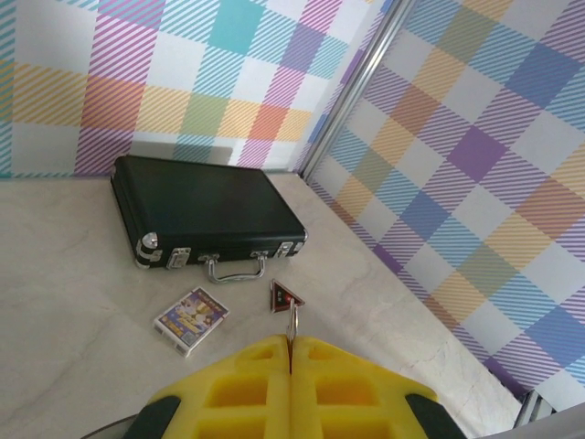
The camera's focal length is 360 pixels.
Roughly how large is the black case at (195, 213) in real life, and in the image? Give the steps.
True size ≈ 30.2 cm
Edge pixels: (120, 211), (297, 217)
Apparent size = √((297 - 120)² + (217 - 211)²) = 177 px
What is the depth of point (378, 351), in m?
0.60
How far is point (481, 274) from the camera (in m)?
0.77
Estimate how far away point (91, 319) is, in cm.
42.3
